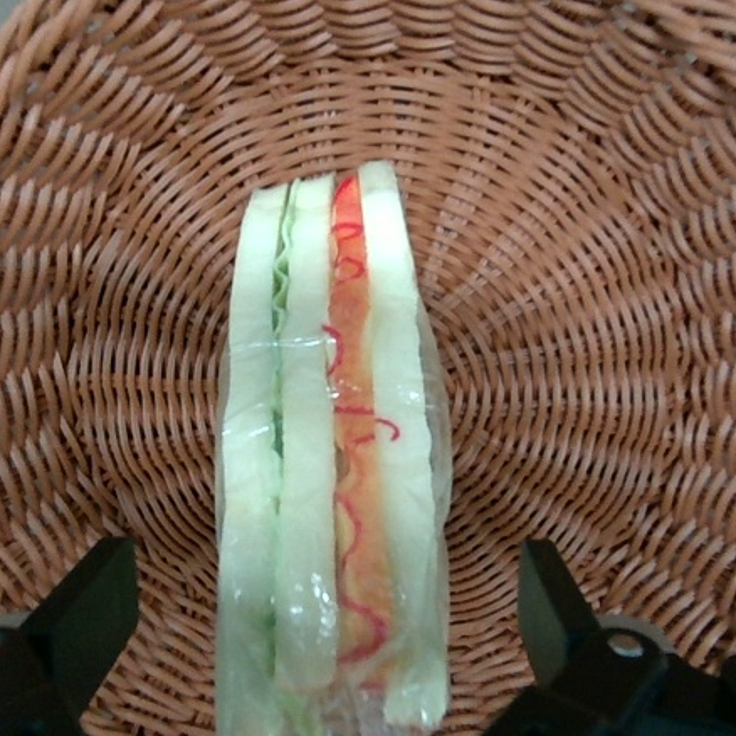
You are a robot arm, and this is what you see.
> depth from camera for the sandwich near (331,466)
Give it in centimetres. Digits only.
14.4
> up or down, end-effector frame, gripper line to the sandwich near (331,466), how far
Give it in centimetres. Digits only. Use signs: + is down.
-2.8
